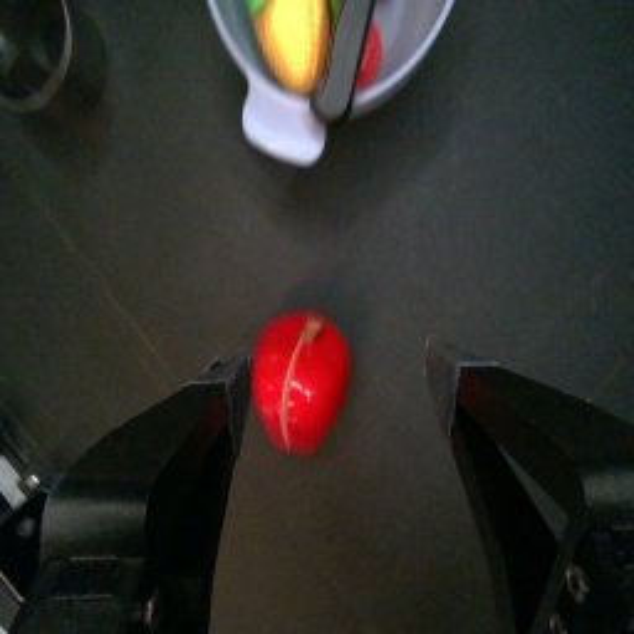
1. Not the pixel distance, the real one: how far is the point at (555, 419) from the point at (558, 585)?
2.5 cm
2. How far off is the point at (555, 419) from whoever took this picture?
8.5 cm
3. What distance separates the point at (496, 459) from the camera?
11.5 cm
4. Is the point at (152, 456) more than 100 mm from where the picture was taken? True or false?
false
